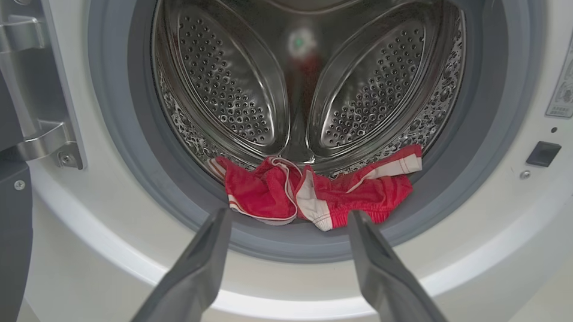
[INFO] measured depth of the metal hinge near (37, 79): 198 mm.
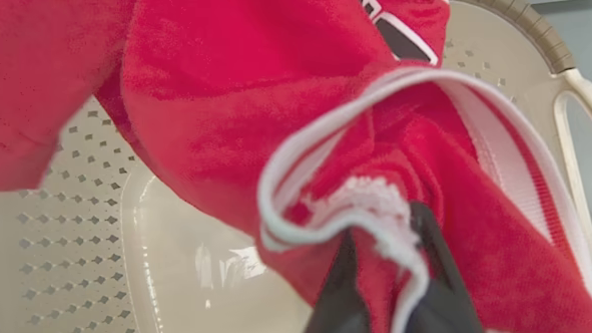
[INFO] measured depth of the point at (546, 75): 192 mm.
